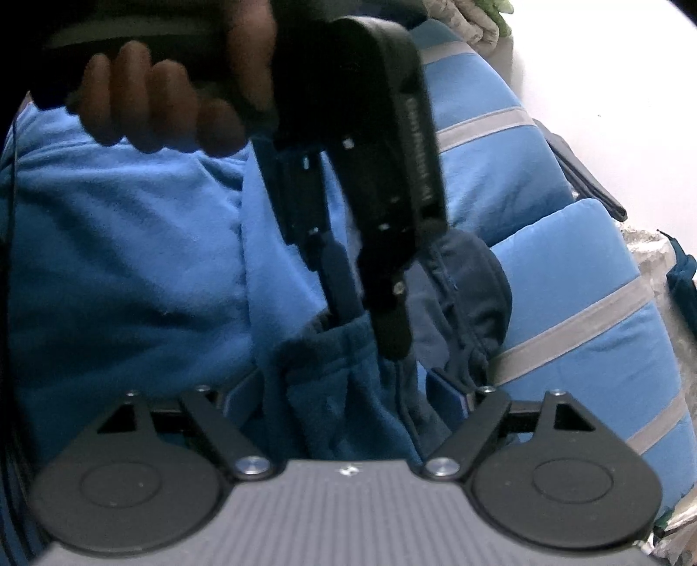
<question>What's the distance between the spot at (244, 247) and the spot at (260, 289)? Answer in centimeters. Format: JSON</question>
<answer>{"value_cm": 3.8}</answer>
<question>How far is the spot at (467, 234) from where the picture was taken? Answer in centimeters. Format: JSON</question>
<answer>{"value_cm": 43.2}</answer>
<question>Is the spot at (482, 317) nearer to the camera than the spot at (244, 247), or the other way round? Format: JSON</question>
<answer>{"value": "spot at (244, 247)"}</answer>
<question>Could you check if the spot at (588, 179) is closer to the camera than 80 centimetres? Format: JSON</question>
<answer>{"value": true}</answer>
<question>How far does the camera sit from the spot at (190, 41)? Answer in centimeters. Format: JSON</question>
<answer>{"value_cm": 8.7}</answer>
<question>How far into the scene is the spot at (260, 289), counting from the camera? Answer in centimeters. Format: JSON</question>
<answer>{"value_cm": 22.8}</answer>
